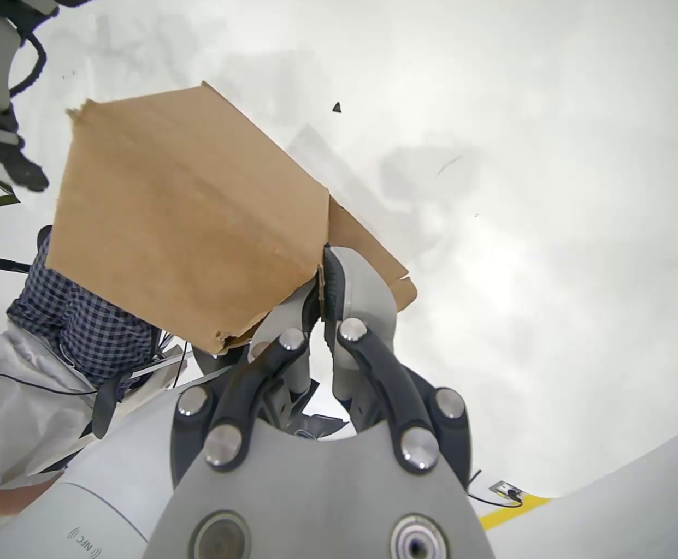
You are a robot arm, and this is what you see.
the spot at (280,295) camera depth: 9 cm
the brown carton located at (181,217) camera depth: 8 cm
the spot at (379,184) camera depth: 22 cm
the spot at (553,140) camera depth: 17 cm
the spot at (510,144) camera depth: 18 cm
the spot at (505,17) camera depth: 14 cm
